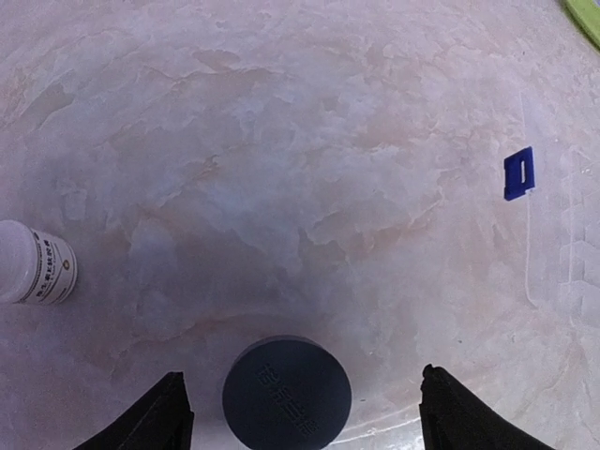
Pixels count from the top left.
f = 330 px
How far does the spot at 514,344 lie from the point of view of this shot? 5.9 inches
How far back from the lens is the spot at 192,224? 5.8 inches
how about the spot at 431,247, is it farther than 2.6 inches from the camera yes
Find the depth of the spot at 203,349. 5.3 inches
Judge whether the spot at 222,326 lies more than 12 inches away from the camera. no
